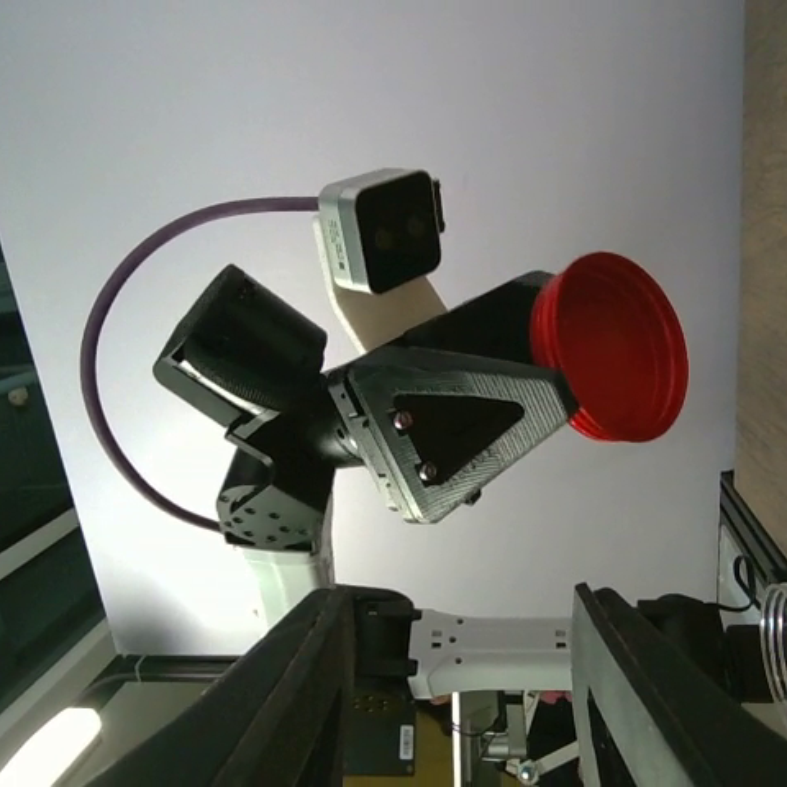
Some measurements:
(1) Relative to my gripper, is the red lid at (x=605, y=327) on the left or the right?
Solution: Looks like right.
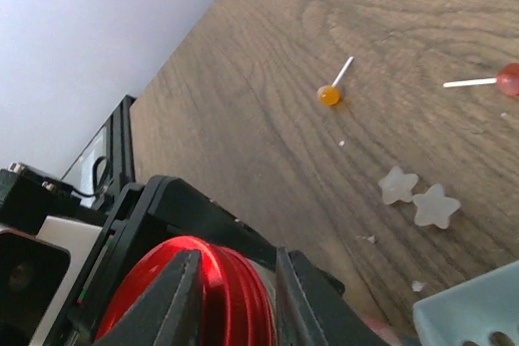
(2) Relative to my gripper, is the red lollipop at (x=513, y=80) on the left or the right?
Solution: Looks like right.
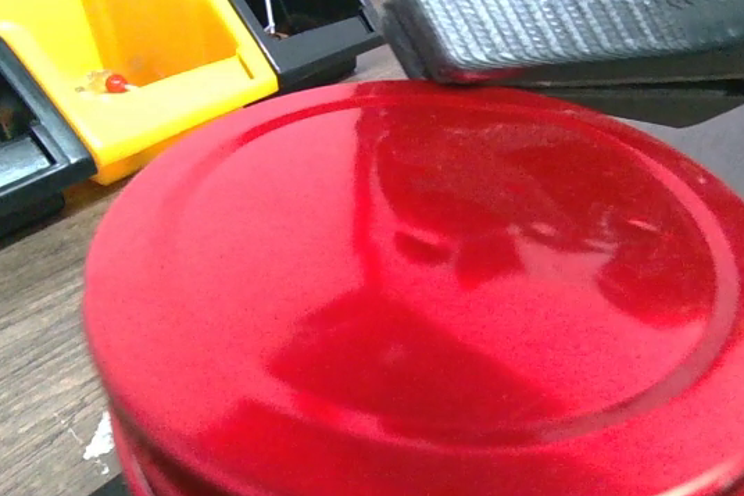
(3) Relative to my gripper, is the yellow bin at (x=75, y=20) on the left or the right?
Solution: Looks like left.
